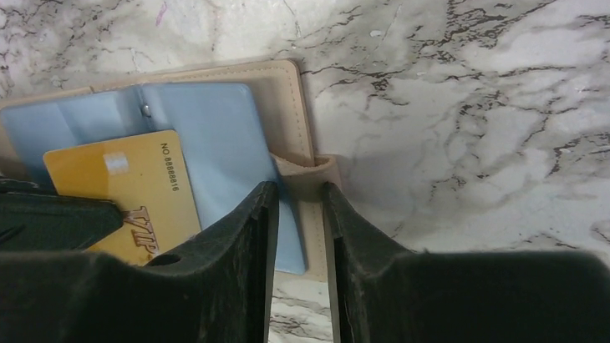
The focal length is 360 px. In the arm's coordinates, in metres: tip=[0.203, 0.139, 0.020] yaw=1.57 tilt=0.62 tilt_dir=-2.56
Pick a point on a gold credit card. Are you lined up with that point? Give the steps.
Gold credit card: pixel (129, 171)
Going straight down, the gripper lands at: (301, 188)
Offset right in the picture ≈ -0.077 m
Offset up in the picture ≈ 0.002 m
Picture right, in the arm's axes = (cos(yaw), sin(yaw)) = (cos(1.57), sin(1.57)) = (0.001, 1.000)
Picture up, in the arm's axes = (-sin(yaw), cos(yaw)) = (-1.000, 0.001)
Move = offset right × picture right + offset up × picture up = -0.077 × (0.001, 1.000) + 0.002 × (-1.000, 0.001) = (-0.002, -0.077) m
Target = tip + move = (0.203, 0.139) + (-0.002, -0.077) = (0.201, 0.062) m
Distance to move = √((-0.002)² + (-0.077)²) = 0.077 m
Lined up (within 0.02 m)? 0.077 ≥ 0.02, so no
